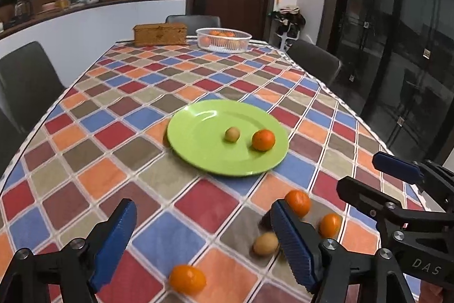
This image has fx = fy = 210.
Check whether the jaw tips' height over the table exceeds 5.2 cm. yes
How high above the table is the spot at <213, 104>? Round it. 2 cm
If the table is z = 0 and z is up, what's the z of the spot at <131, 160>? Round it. 0 cm
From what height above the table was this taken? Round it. 24 cm
